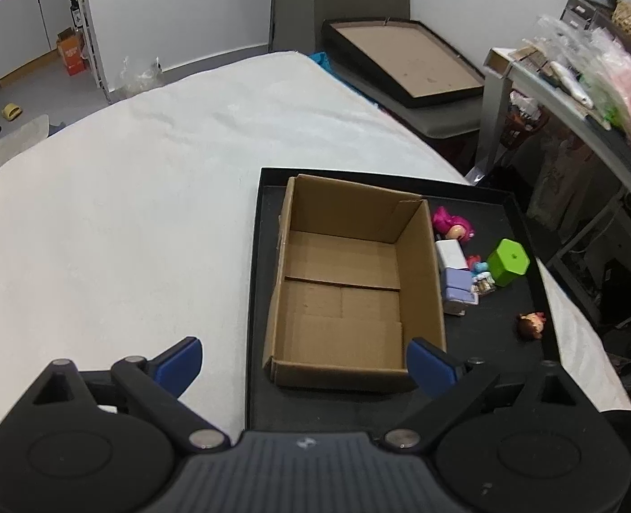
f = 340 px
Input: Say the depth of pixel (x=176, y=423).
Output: ~61 millimetres
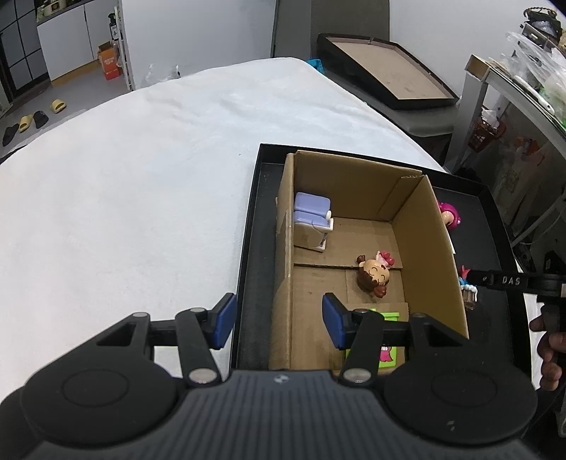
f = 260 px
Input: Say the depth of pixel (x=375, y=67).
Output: ~653 millimetres
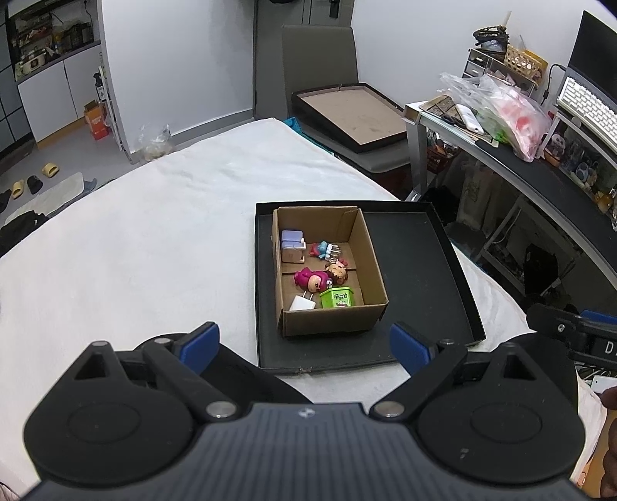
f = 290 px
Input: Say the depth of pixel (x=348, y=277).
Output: ~533 millimetres
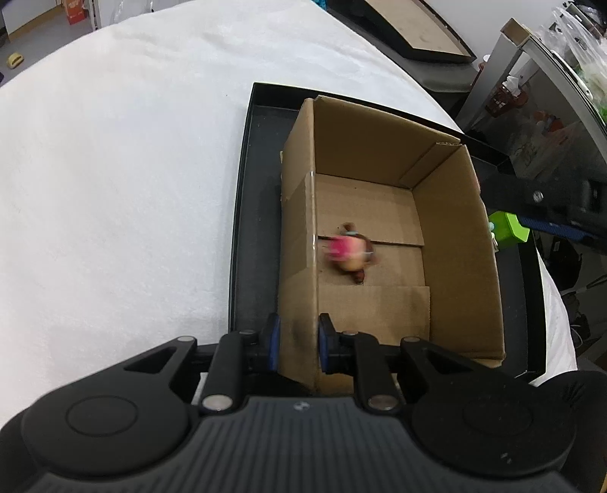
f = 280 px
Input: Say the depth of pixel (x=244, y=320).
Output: ~224 millimetres
